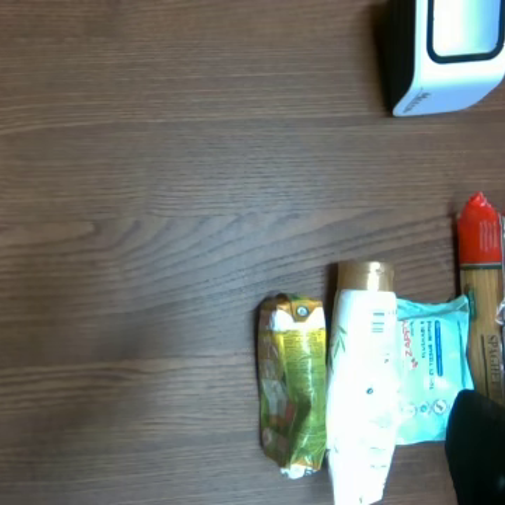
If this image had been mistakenly mirrored left-to-right, on which side of the pasta packet at (x=502, y=240) would the green packet at (x=291, y=314) appear, left or right?
[1] right [2] left
[1]
In an unmirrored copy of the camera image, which side of the pasta packet at (x=502, y=240) would the green packet at (x=291, y=314) appear on: right or left?
[1] right [2] left
[2]
